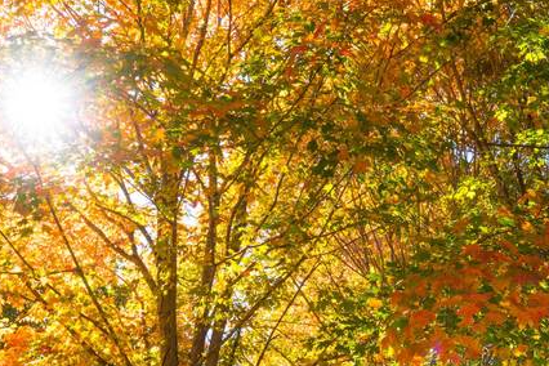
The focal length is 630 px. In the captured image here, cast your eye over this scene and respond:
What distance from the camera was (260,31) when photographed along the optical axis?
5.59 metres

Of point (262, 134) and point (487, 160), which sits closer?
point (262, 134)

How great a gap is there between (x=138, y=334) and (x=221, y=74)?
9.25ft

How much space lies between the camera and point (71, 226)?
6525mm

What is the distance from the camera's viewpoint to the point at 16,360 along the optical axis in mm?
6250

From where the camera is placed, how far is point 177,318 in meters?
6.54

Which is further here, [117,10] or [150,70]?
[117,10]

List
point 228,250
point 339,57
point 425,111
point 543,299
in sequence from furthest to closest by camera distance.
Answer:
point 425,111, point 228,250, point 339,57, point 543,299

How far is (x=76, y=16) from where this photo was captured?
5.73m

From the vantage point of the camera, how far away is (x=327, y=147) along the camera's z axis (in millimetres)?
4990

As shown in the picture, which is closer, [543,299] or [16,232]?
[543,299]

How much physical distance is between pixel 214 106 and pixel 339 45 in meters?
1.18

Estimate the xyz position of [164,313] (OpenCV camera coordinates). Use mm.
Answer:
(-1077, 1280, 5954)

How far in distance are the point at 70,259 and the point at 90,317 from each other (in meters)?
1.23

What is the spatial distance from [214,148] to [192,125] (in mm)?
460

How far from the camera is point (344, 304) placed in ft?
17.1

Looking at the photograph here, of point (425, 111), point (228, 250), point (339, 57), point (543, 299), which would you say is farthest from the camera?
point (425, 111)

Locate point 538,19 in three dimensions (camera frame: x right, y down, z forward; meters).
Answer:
(2.14, -1.30, 5.43)

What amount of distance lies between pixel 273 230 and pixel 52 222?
7.28 ft

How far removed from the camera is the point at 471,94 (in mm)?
7801

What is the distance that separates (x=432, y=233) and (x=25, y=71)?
4449 millimetres

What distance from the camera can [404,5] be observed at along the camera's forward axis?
5.71m

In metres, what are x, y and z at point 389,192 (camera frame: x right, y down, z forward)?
(1.03, 0.11, 5.70)
